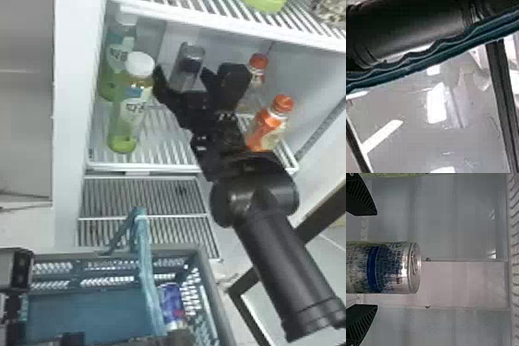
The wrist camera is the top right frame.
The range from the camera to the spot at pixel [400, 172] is 32.3 in.
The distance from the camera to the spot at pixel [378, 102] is 28.9 in.
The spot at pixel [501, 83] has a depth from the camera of 23.3 in.
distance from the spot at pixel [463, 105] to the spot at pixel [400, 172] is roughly 12.7 in
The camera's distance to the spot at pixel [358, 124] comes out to 30.4 in.
